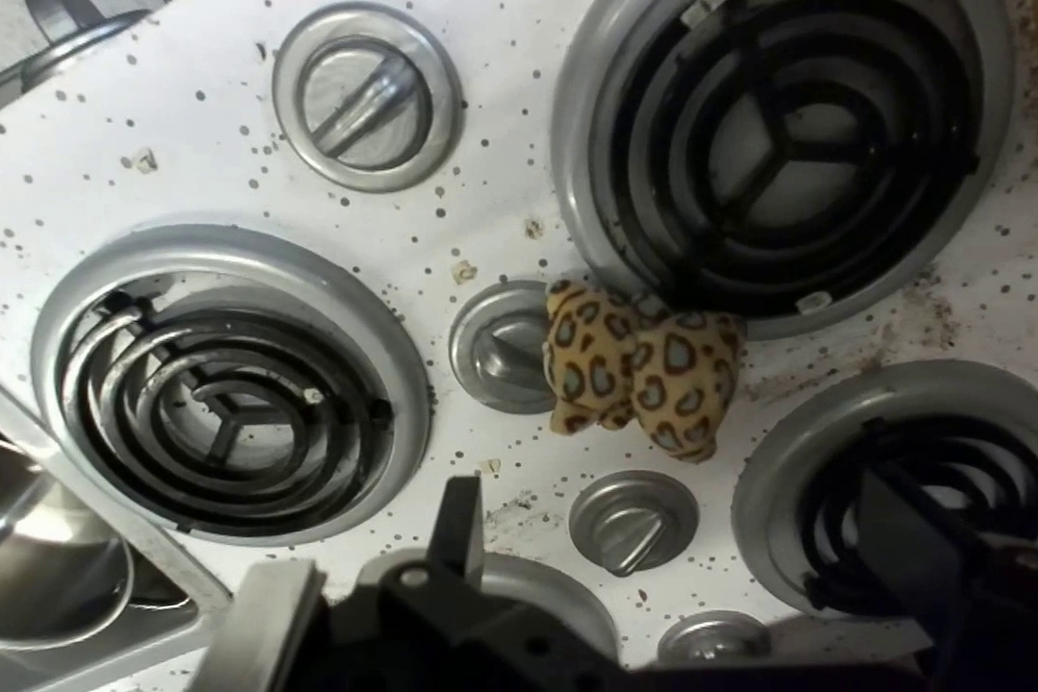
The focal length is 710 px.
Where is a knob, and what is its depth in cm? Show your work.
Location: (367, 99)
Opposite edges: (273, 98), (459, 98)
Span in pixels = 459 - 273 = 186 px
Physical span ≈ 5.4 cm
Depth = focal length · physical span / span in pixels = 710 · 5.4 / 186 = 20.6 cm
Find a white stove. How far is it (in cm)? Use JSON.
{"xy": [144, 147], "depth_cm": 21.6}
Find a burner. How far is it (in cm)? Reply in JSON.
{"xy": [1003, 486], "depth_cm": 24.5}
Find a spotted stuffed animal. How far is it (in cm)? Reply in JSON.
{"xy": [614, 342], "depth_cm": 20.7}
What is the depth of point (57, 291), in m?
0.229
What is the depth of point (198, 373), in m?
0.242
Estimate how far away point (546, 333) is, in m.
0.243
